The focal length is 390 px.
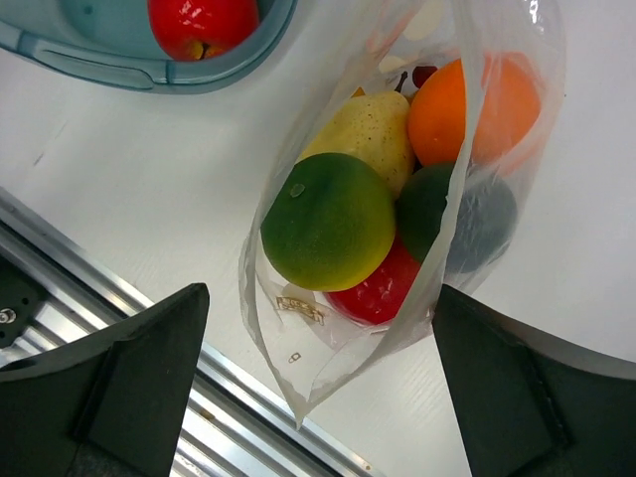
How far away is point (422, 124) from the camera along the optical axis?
0.757 feet

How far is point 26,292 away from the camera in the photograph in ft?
1.14

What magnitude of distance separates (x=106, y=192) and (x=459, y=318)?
335 mm

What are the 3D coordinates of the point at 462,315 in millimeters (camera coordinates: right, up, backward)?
(42, -22, -117)

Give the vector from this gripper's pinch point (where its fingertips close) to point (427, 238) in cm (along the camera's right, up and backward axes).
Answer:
(5.5, 2.1, -4.8)

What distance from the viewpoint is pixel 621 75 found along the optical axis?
0.33 m

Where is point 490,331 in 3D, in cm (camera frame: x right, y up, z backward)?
(4.3, -2.2, -9.8)

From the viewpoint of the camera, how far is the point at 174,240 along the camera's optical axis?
1.155 ft

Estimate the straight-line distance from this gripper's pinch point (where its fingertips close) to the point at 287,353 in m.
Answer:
0.23

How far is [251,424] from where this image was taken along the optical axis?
37.2 cm

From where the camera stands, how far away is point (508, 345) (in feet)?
0.29

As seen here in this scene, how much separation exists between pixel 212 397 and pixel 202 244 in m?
0.15

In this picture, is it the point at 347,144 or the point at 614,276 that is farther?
the point at 614,276

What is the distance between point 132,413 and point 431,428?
0.34m

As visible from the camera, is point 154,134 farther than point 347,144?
Yes

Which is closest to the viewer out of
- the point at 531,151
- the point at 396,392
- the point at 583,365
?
the point at 583,365

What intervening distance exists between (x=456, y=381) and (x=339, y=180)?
105 mm

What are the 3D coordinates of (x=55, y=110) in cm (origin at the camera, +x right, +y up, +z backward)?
(-23.6, 11.7, -34.0)

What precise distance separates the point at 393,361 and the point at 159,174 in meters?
0.27

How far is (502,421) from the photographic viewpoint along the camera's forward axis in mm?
92

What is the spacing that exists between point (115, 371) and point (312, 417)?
32.1 centimetres

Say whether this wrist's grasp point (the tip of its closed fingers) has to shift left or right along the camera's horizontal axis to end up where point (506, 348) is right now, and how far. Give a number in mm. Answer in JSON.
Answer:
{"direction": "right", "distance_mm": 44}

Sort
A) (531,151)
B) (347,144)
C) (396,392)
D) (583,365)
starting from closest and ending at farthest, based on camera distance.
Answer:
(583,365), (347,144), (531,151), (396,392)

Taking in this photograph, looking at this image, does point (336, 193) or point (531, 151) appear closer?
point (336, 193)

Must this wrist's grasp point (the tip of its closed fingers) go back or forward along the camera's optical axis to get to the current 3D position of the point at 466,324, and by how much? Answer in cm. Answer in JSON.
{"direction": "back", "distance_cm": 3.5}

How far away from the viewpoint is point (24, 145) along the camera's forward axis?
0.34 meters

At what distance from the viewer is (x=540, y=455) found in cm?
7.6
